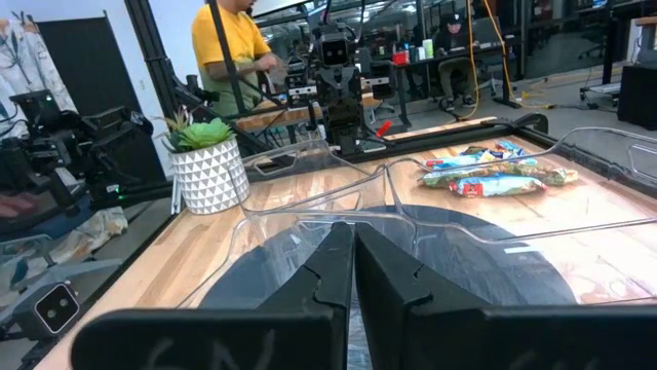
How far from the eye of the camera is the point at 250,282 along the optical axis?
0.407 metres

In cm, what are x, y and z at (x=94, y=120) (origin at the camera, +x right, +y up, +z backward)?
(-62.6, 17.2, -89.5)

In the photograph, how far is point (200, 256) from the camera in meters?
0.498

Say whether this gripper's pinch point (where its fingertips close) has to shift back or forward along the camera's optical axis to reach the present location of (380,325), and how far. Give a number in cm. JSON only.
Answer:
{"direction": "back", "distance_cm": 3.2}

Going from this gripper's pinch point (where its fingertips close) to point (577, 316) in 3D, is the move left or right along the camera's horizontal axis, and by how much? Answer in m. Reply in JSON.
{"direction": "right", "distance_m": 0.016}

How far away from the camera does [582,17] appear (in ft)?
12.200

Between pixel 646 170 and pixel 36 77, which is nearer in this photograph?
pixel 646 170

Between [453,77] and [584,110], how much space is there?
5.470ft

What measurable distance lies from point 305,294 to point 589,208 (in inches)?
19.14

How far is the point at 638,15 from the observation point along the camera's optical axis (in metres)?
3.362

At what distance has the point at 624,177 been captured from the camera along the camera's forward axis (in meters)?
0.451

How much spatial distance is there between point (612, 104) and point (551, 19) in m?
1.680

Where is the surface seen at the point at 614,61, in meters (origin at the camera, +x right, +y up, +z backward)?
(3.333, 1.423, -3.827)

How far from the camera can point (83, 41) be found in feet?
8.087

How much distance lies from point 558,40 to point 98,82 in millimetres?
5485

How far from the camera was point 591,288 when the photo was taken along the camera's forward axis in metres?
0.299

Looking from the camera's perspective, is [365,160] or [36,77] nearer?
[365,160]

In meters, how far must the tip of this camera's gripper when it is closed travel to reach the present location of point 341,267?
0.037

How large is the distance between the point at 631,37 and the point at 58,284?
506.2cm

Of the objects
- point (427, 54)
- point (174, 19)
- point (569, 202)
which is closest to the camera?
point (569, 202)

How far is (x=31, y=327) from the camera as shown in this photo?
35.5 cm

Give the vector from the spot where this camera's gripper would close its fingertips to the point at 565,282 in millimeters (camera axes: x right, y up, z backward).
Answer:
(212, -73, -199)

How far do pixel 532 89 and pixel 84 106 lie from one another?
5.295m

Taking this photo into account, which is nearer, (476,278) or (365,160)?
(476,278)

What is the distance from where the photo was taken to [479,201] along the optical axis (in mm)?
486

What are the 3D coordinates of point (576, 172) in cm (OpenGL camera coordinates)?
(36.7, 1.8, -48.6)

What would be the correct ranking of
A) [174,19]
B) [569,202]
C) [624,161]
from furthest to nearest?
[174,19], [624,161], [569,202]
